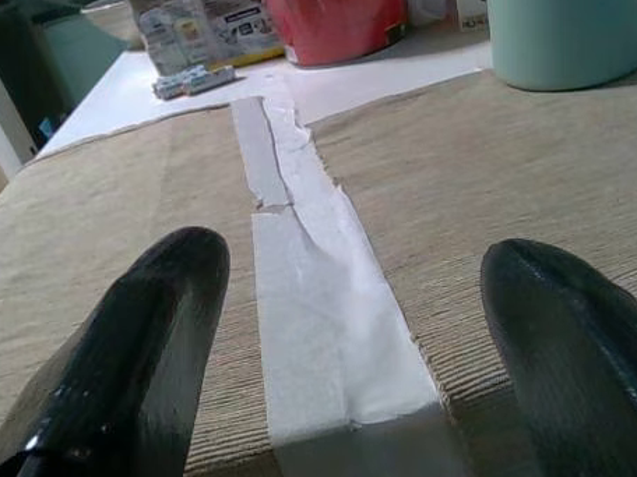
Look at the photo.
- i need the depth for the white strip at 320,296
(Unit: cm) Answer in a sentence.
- The z-distance from the camera to the white strip at 320,296 is 18.8 centimetres.
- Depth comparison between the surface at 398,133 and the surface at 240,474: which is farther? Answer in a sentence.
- Of the surface at 398,133 and the surface at 240,474, the one farther from the camera is the surface at 398,133.
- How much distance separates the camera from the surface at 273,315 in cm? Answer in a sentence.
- The surface at 273,315 lies at roughly 18.6 centimetres from the camera.
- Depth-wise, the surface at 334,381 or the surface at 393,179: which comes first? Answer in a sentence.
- Between the surface at 334,381 and the surface at 393,179, the one closer to the camera is the surface at 334,381.
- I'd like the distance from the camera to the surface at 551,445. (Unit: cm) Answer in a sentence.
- The range from the camera to the surface at 551,445 is 8.3 centimetres.
